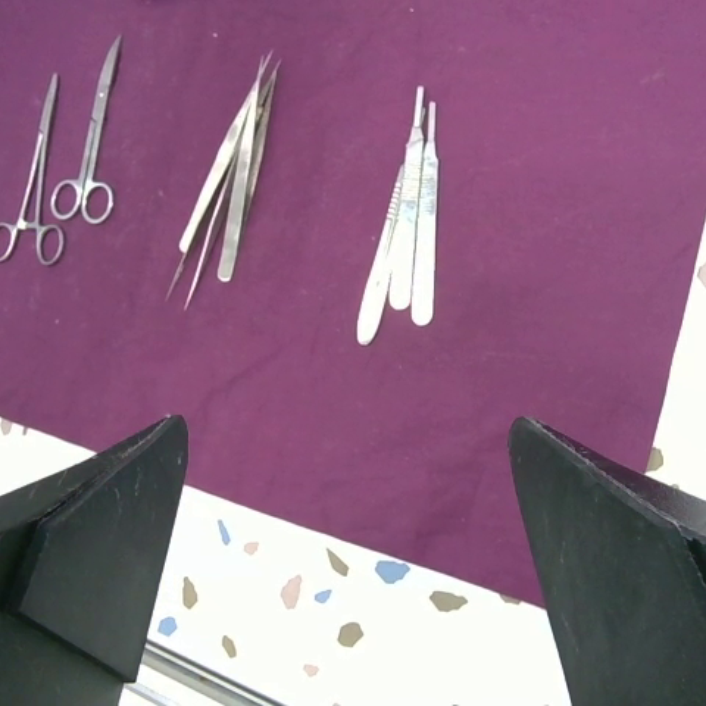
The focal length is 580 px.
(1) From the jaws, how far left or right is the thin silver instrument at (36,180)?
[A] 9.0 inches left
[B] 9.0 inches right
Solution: [A]
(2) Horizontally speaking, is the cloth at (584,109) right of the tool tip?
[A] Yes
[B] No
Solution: [A]
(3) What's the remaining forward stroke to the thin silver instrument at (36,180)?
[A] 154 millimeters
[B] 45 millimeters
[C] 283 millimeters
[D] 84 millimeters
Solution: [C]
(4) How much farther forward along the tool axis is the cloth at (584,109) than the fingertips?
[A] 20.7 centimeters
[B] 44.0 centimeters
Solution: [A]
